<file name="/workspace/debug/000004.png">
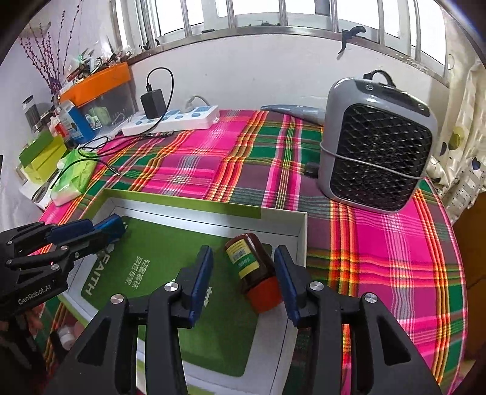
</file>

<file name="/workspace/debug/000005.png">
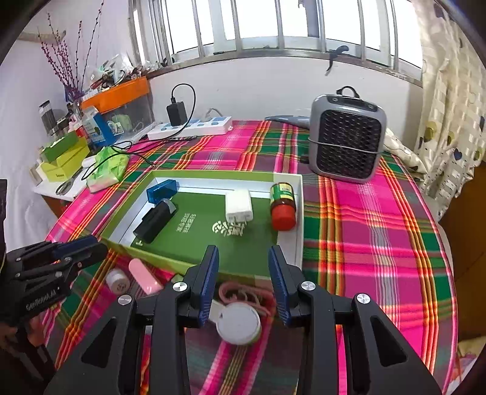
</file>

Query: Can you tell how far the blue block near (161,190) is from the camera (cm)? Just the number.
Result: 25.4
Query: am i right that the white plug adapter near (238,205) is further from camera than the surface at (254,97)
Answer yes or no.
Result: No
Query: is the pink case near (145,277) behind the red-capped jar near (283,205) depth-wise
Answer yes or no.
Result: No
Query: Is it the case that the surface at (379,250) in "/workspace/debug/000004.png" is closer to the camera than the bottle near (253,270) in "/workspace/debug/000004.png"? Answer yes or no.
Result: No
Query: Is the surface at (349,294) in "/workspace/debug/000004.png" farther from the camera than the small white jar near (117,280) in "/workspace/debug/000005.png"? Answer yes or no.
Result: No
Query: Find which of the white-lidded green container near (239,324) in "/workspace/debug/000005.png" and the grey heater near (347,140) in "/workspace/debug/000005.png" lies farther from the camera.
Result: grey heater
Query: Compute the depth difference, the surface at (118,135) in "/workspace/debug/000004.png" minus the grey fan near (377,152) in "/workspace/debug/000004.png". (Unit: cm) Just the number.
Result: 29.6
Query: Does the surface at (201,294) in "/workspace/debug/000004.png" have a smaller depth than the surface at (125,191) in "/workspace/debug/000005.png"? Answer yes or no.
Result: Yes
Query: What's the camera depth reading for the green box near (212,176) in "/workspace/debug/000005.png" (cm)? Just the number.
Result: 26.8
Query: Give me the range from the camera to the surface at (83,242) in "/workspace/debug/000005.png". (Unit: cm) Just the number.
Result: 14.6
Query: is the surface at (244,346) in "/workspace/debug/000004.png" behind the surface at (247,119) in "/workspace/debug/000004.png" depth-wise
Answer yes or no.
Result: No
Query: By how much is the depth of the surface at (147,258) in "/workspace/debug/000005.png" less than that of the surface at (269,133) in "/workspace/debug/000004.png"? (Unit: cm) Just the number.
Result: 13.3
